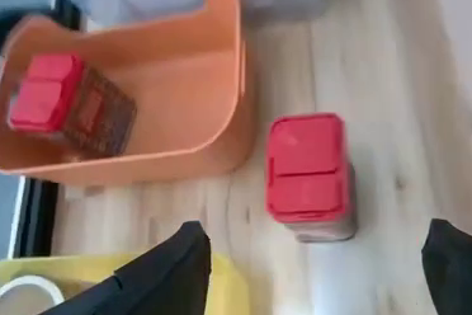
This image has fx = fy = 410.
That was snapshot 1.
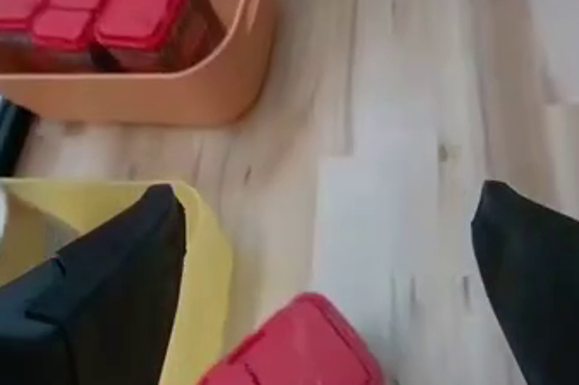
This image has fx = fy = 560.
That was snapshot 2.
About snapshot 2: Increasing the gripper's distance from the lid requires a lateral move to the right.
